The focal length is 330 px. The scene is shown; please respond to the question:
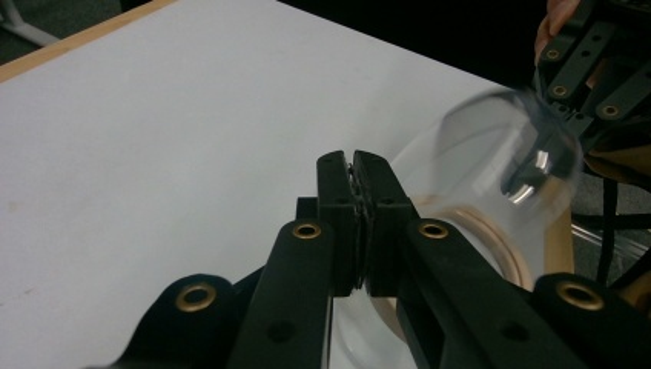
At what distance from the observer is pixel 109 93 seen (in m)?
0.320

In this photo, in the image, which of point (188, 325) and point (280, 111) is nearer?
point (188, 325)

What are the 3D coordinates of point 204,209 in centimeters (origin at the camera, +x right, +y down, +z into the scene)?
(-9.3, 1.9, 25.7)

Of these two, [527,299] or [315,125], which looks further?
[315,125]

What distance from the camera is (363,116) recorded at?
365 millimetres

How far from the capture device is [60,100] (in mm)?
302

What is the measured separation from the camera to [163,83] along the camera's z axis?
34.1cm

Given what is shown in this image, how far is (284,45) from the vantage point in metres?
0.431

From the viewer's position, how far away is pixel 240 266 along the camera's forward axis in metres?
0.233

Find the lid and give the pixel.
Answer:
(492, 154)

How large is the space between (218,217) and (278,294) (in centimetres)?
20.9

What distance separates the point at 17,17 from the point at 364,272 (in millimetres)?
1996

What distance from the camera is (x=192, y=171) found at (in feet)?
0.911

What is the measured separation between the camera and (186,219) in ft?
0.817

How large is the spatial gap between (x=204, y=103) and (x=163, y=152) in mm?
75

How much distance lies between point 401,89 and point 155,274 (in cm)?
33.2

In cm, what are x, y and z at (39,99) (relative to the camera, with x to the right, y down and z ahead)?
(-25.8, -7.7, 29.8)

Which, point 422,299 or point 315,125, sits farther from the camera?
point 315,125
